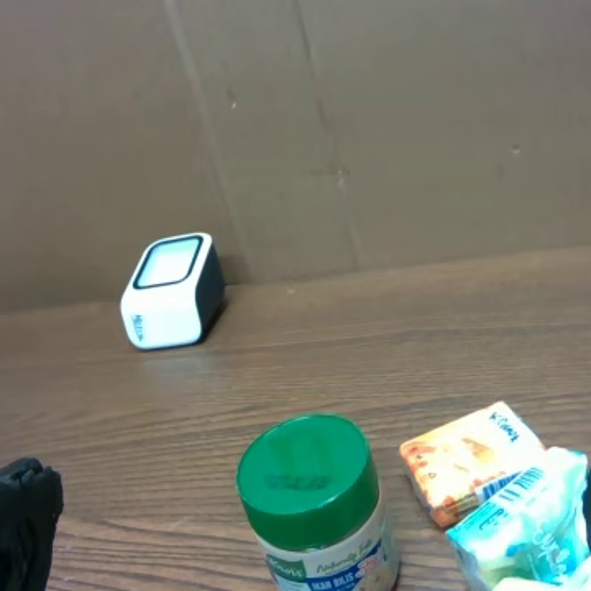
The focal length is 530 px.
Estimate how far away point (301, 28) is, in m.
0.546
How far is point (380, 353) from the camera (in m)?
0.478
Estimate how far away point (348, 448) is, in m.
0.254
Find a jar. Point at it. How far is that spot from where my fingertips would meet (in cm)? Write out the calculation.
Where the fingertips would meet: pixel (330, 488), depth ~ 9.5 cm
Jar: pixel (312, 499), depth ~ 23.1 cm
Forward = object depth - fingertip depth = 23.1 - 9.5 = 13.6 cm
Right of the fingertips ~ -0.8 cm
Down from the fingertips ~ 5.5 cm
Distance = sqrt(forward**2 + right**2 + down**2) = sqrt(13.6**2 + (-0.8)**2 + 5.5**2) = 14.7 cm
